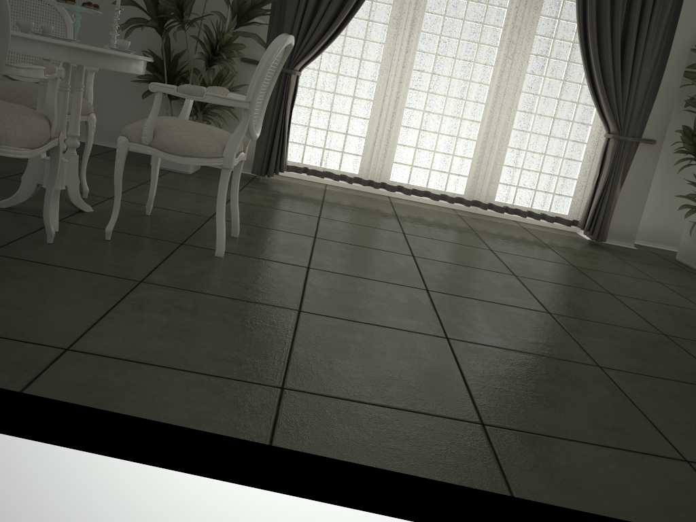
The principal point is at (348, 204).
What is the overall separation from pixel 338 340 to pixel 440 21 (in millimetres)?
3635

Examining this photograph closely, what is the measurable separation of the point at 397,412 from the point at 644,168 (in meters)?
4.44

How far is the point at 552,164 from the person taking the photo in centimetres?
516

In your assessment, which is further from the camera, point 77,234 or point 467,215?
point 467,215

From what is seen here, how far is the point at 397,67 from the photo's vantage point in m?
5.08

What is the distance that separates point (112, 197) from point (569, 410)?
2691 millimetres

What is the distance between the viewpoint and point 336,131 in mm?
5180

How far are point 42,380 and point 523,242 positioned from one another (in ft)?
12.4

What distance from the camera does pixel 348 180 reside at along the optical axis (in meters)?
5.19

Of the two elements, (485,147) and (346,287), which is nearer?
(346,287)

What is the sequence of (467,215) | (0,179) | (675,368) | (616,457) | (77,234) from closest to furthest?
(616,457) → (675,368) → (77,234) → (0,179) → (467,215)

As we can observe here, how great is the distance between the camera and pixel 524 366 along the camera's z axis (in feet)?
7.27

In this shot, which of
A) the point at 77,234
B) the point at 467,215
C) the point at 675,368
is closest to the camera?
the point at 675,368

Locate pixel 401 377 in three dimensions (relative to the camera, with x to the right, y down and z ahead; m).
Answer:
(0.17, 0.56, 1.92)

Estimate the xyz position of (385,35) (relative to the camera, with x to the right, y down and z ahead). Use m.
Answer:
(0.32, -1.42, 5.04)

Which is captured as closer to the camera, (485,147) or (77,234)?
(77,234)

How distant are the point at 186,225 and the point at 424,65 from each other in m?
2.68

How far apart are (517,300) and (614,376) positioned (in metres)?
0.80

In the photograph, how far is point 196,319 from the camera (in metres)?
2.05

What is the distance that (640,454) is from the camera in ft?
5.71

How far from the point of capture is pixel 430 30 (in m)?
4.97

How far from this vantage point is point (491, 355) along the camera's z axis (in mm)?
2252

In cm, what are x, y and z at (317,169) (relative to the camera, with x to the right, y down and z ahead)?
(-26, -30, 520)
